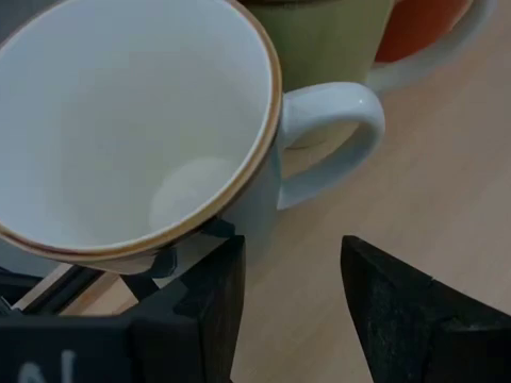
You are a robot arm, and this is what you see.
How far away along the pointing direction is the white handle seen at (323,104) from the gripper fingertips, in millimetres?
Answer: Roughly 6 millimetres.
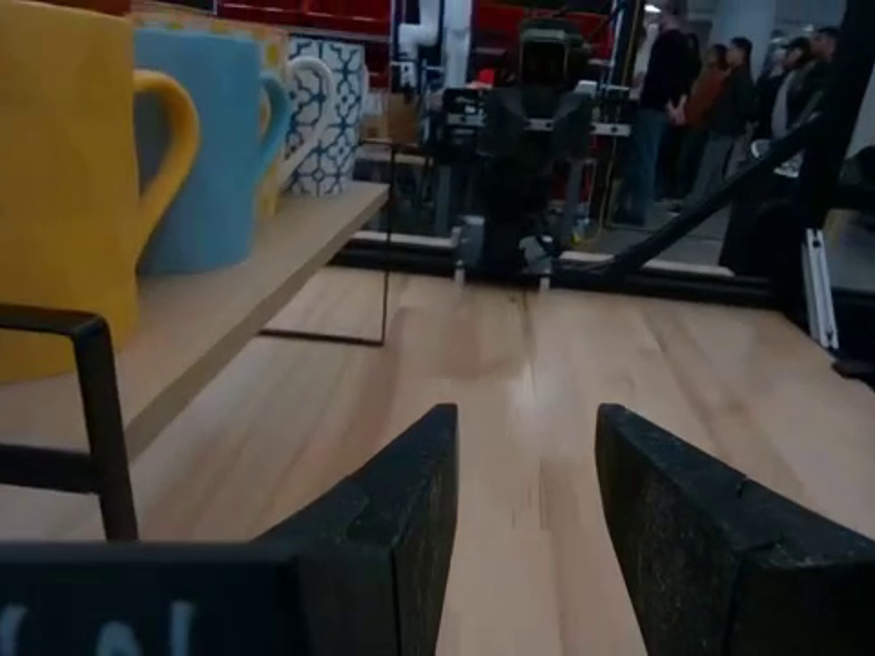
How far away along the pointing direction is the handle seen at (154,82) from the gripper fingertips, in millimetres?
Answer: Roughly 123 millimetres.
